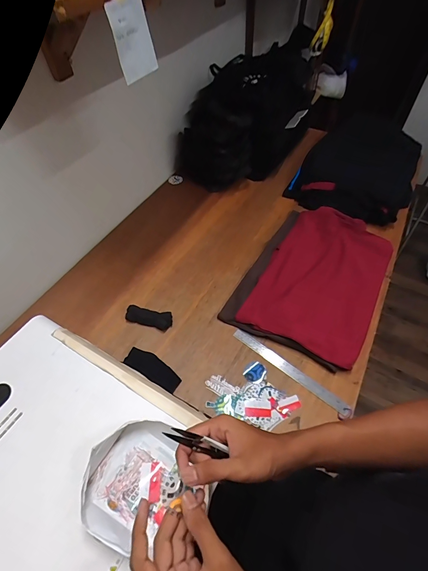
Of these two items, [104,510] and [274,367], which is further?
[274,367]

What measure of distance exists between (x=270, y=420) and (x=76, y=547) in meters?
0.43

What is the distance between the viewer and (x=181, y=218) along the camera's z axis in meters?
1.15

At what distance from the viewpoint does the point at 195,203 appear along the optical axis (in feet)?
3.84

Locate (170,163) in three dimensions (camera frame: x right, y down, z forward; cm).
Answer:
(-17.9, -50.2, 125.7)

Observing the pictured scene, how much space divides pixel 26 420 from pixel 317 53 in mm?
1669

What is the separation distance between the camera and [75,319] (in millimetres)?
880

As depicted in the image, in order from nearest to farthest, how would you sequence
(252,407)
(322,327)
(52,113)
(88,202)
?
(252,407) → (322,327) → (52,113) → (88,202)

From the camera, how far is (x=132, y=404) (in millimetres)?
568

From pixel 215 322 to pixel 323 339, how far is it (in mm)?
291

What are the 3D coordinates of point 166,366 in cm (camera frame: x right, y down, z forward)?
(-12.1, 20.7, 78.2)

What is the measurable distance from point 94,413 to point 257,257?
64.5 cm

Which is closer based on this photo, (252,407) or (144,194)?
(252,407)

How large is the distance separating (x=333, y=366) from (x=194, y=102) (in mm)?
1094

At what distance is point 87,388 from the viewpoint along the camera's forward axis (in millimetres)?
586

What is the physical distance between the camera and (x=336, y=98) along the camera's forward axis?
1.94 meters

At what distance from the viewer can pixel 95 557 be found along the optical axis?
445 millimetres

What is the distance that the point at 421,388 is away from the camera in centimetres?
156.2

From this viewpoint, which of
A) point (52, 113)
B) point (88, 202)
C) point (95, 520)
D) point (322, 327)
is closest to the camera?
point (95, 520)

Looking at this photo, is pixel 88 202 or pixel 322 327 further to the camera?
pixel 88 202

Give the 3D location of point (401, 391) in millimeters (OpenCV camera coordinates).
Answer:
(935, 529, 1532)

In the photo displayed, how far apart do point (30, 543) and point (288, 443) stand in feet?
1.37

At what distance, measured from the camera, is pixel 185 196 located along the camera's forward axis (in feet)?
3.99
